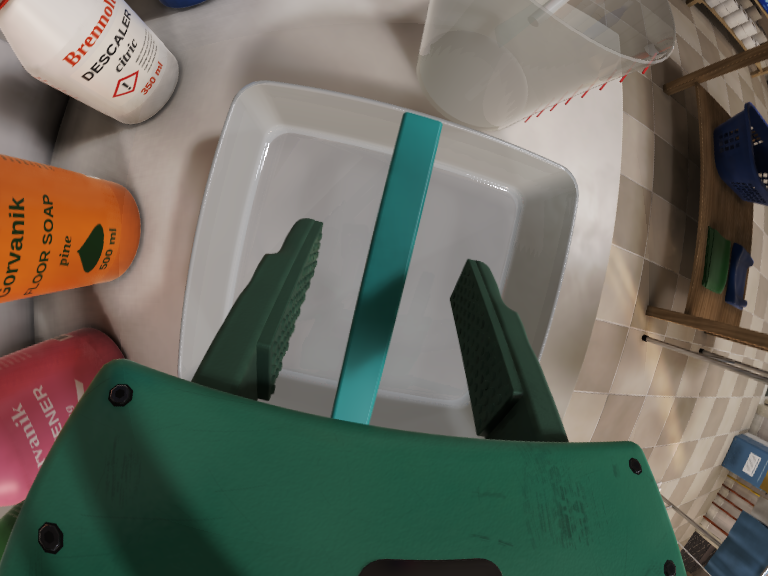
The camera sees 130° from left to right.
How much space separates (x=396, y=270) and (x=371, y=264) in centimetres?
1.2

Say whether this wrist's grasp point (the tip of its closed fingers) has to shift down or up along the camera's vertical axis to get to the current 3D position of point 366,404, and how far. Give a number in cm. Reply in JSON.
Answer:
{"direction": "down", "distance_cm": 7.3}

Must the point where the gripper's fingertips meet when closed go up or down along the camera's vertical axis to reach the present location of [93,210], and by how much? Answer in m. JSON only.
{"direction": "up", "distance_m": 0.030}

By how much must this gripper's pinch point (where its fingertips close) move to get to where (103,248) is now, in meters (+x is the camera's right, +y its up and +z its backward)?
(-0.174, 0.009, -0.010)

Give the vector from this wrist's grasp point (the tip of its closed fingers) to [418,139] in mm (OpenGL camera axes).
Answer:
(13, 55, -4)

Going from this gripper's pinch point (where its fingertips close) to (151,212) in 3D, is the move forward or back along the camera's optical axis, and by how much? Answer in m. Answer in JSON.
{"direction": "forward", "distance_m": 0.053}

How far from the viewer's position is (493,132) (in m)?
0.217

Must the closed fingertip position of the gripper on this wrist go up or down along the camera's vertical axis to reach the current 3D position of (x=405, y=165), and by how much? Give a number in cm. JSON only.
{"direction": "up", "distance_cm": 4.2}

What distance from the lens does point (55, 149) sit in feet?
0.584

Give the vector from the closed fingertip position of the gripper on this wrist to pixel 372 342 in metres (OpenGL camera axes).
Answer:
(-0.008, -0.041, -0.013)

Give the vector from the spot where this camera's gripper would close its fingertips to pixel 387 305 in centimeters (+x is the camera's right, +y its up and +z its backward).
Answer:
(-0.1, -2.3, -1.1)

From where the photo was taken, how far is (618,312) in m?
1.142

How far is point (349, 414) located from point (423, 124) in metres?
0.147

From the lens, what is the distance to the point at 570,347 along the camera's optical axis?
244mm

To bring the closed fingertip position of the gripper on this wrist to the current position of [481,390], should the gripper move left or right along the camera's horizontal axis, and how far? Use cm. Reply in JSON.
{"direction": "right", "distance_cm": 2.7}

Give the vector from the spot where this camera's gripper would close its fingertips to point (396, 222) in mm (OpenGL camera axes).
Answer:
(3, 15, -7)

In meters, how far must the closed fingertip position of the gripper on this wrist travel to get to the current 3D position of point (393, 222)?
0.017

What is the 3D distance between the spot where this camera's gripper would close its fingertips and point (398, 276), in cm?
1.5

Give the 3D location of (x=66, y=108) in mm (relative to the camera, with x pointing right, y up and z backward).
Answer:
(-284, 161, -175)
